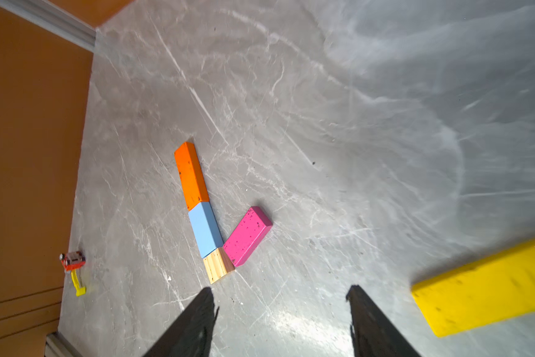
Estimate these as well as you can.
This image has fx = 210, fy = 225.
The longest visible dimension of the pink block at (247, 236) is 64 millimetres.
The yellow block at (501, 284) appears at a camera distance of 129 millimetres.
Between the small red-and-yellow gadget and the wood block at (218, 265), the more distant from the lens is the small red-and-yellow gadget.
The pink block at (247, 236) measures 31 millimetres across.
